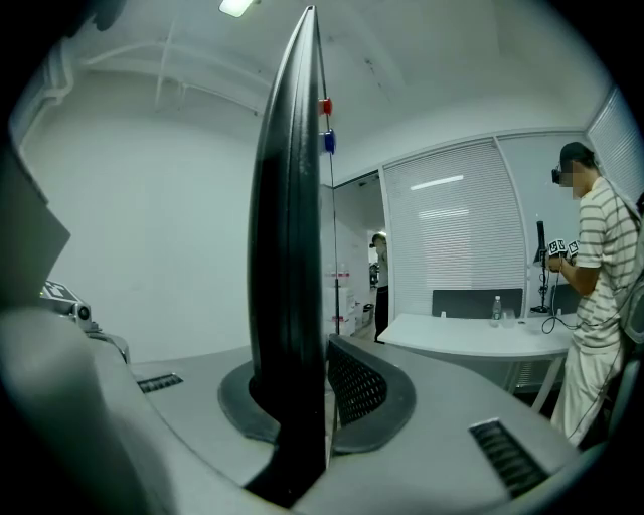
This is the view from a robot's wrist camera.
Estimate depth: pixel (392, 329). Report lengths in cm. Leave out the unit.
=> 101.2
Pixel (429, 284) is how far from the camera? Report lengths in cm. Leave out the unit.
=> 118.8
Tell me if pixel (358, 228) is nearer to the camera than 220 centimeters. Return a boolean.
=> false
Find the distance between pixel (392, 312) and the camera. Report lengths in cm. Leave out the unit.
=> 137.7
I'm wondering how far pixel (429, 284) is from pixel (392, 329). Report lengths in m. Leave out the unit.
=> 0.547
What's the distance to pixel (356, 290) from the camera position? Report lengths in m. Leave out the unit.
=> 2.690
